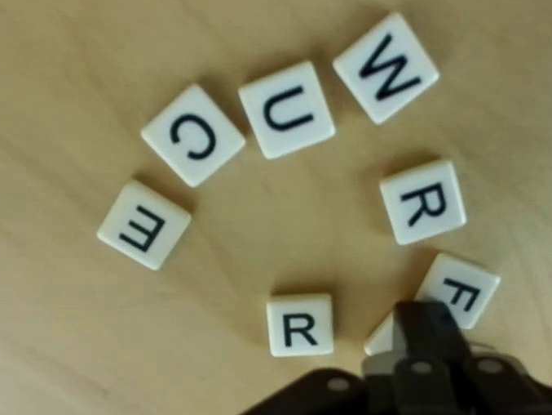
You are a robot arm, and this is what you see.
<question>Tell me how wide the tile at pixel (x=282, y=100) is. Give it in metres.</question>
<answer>about 0.018m</answer>
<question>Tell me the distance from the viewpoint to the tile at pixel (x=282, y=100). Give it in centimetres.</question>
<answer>about 14.2cm</answer>
